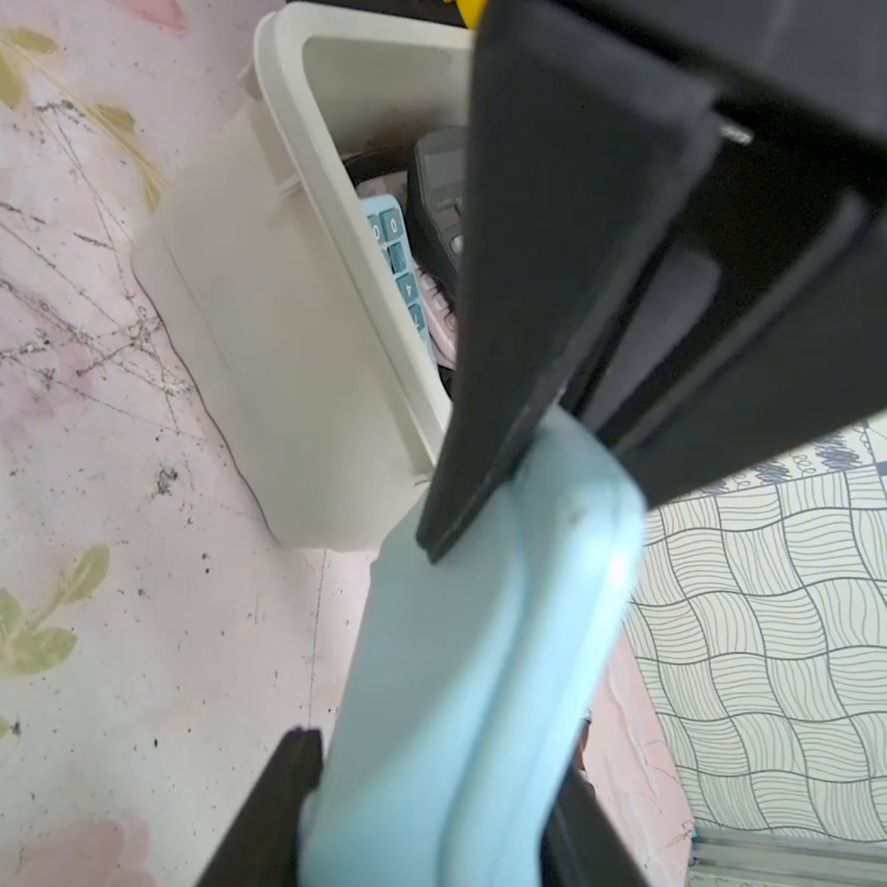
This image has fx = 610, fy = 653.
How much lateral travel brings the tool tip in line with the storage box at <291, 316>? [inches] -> For the storage box at <291, 316>: 1.9 in to the left.
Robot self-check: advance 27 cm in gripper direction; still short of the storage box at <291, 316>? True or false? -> False
